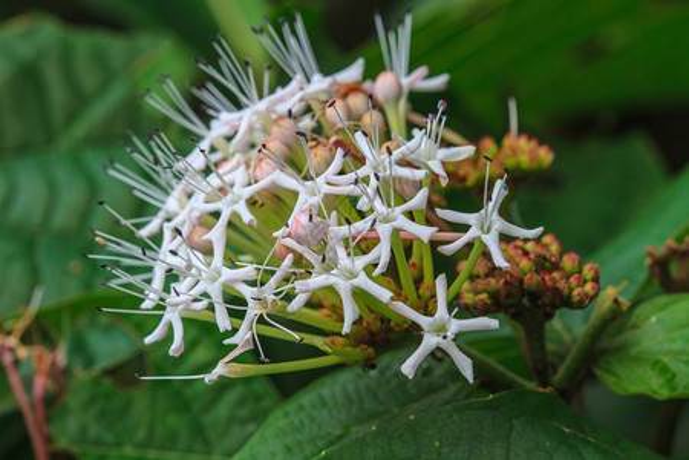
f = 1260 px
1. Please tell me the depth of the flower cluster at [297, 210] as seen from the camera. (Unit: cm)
17.9 centimetres
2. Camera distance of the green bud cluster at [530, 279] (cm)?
18.8 centimetres
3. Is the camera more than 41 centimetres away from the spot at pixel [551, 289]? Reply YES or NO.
NO
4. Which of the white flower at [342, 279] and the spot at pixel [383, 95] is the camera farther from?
the spot at pixel [383, 95]
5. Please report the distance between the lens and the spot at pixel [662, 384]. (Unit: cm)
18.9 centimetres
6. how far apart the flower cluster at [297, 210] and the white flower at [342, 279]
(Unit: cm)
1.2 centimetres
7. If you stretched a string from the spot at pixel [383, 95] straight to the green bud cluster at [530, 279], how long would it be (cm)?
4.3 centimetres
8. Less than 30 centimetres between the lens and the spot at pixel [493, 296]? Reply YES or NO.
YES
